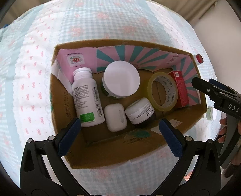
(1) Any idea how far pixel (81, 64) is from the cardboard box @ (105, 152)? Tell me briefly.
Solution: Around 16.8 centimetres, point to point.
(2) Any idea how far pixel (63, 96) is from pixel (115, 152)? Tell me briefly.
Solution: Around 12.5 centimetres, point to point.
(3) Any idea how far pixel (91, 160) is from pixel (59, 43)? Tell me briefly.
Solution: Around 32.3 centimetres, point to point.
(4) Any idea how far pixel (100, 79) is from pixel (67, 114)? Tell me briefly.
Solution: Around 11.4 centimetres, point to point.
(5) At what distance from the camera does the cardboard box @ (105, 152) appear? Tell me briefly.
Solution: About 13.2 centimetres.
